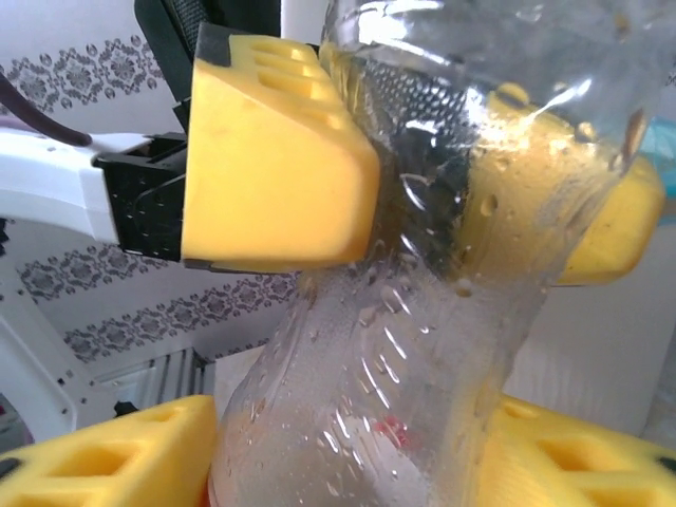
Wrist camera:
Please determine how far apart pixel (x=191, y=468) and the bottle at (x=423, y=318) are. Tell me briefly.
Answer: 5.3 centimetres or so.
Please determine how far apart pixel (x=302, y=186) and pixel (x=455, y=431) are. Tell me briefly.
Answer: 4.4 centimetres or so.
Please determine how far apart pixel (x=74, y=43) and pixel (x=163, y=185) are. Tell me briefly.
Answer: 48.1 centimetres or so.
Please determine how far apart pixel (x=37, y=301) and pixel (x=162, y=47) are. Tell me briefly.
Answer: 64.1 centimetres or so.
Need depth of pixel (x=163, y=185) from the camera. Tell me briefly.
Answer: Close to 21.2 centimetres.
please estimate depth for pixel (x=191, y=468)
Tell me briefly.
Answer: I'd estimate 7.9 centimetres.
